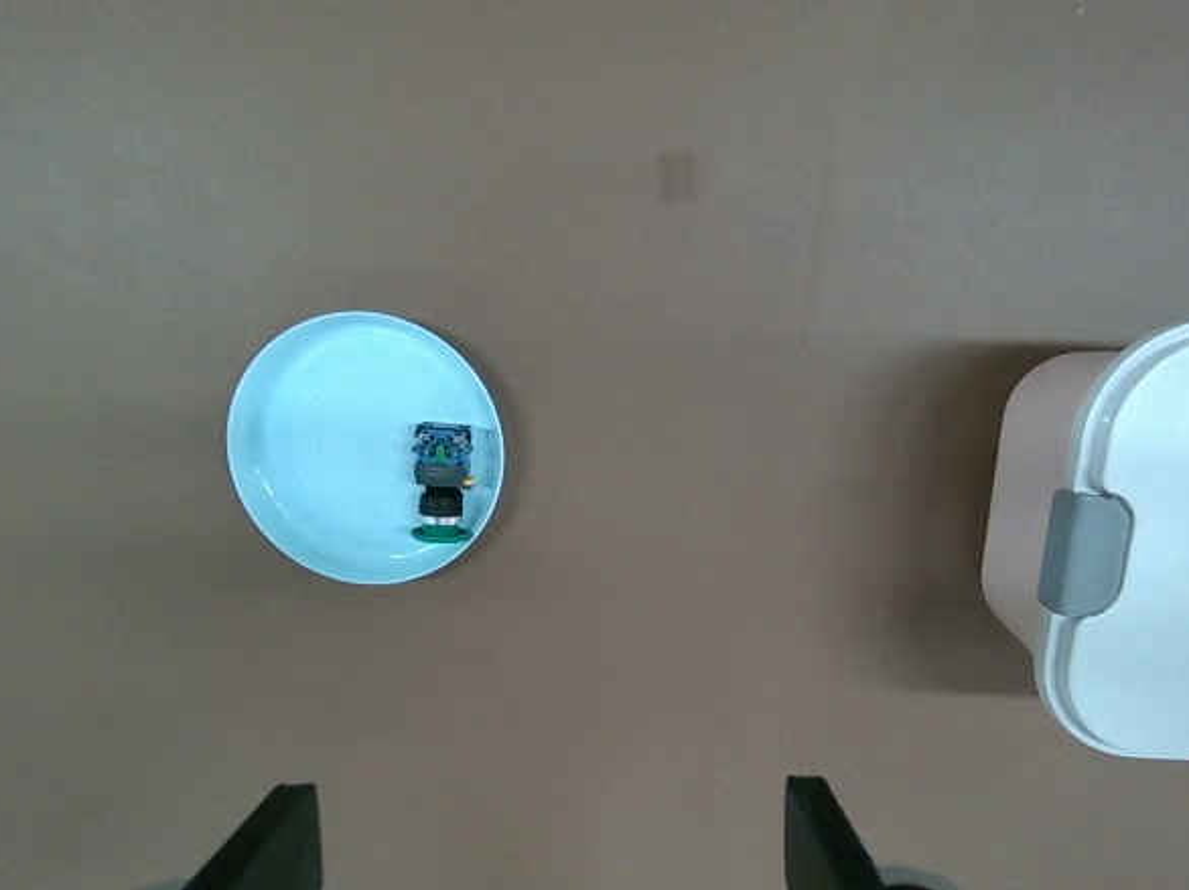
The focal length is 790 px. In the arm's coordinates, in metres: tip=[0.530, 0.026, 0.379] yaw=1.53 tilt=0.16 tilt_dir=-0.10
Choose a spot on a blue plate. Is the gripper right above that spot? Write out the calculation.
Blue plate: at (331, 400)
Going straight down, the gripper lands at: (597, 449)
Error right in the image ≈ -0.178 m
Error up in the image ≈ 0.037 m
Image right, in the arm's axes = (cos(yaw), sin(yaw)) = (cos(1.53), sin(1.53)) = (0.041, 0.999)
Image up, in the arm's axes = (-sin(yaw), cos(yaw)) = (-0.999, 0.041)
Move = error right × image right + error up × image up = -0.178 × (0.041, 0.999) + 0.037 × (-0.999, 0.041) = (-0.044, -0.176) m
New position = tip + move = (0.530, 0.026) + (-0.044, -0.176) = (0.486, -0.150) m
Distance to move = √((-0.044)² + (-0.176)²) = 0.181 m
Lined up (within 0.02 m)? 0.181 ≥ 0.02, so no
